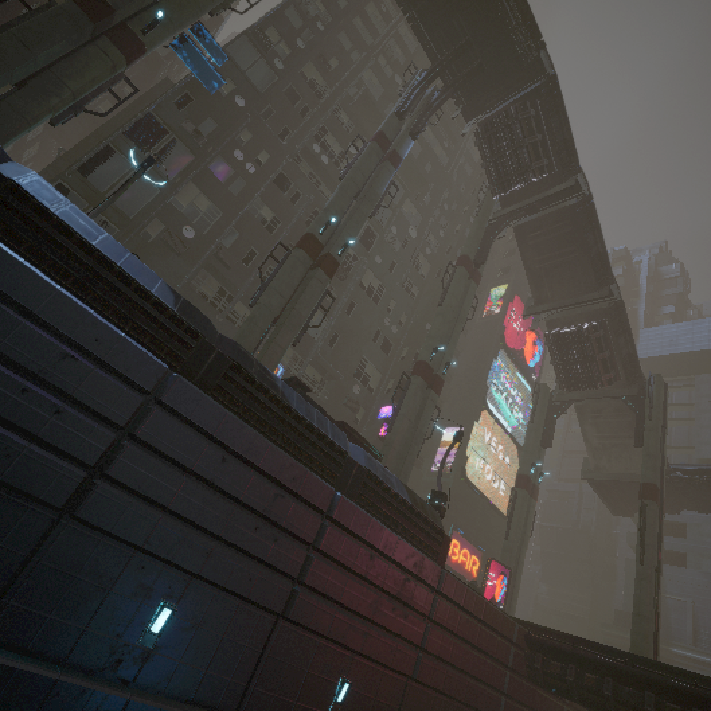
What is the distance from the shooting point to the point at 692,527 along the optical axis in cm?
4048

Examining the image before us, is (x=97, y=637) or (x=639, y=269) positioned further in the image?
(x=639, y=269)

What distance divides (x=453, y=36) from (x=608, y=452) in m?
30.0

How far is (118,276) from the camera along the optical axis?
1032 centimetres

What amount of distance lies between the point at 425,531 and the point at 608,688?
8.88m

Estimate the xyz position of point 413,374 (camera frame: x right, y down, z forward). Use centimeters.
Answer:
(316, 108, 2348)

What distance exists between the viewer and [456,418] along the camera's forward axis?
3774 centimetres

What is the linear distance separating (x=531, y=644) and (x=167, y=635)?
635 inches

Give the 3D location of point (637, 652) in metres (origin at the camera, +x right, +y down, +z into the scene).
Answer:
(13.41, 14.14, 19.96)

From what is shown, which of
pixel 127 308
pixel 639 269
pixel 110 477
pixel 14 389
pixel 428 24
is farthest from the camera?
pixel 639 269

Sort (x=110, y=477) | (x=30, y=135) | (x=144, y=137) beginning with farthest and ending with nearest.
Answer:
(x=30, y=135) > (x=144, y=137) > (x=110, y=477)

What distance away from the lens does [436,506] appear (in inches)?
747

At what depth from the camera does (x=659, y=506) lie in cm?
2419

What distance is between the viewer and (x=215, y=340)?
12.2m

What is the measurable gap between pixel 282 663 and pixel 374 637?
3.19 m

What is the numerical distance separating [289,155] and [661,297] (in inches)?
2884

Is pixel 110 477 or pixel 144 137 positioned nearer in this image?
pixel 110 477

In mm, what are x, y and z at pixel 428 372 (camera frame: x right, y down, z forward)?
(4010, 1018, 23760)

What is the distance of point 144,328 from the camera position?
34.2 ft

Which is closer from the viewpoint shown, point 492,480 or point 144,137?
point 144,137

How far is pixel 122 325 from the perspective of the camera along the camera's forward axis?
1005 centimetres

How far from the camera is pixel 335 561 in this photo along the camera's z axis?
12443mm

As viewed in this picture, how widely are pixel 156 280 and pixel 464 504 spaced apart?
30.3 meters
